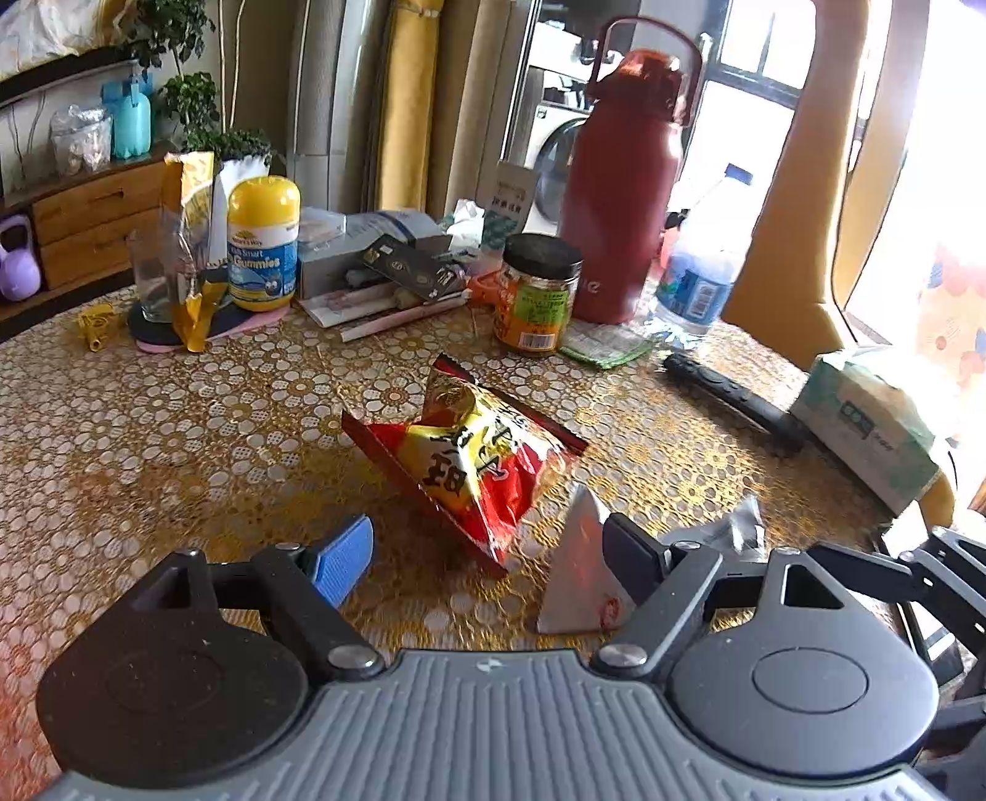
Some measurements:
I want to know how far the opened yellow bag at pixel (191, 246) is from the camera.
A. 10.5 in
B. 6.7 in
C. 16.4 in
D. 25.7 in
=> A
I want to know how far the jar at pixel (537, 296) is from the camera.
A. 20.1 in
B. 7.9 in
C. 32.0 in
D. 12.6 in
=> D
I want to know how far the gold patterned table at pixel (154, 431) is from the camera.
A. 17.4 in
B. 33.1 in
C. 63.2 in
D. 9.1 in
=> D
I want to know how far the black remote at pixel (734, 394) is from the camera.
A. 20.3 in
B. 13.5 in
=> B
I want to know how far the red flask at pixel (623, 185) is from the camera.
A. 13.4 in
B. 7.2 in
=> A
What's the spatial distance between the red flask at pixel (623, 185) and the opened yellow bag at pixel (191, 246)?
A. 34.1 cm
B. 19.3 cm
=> A
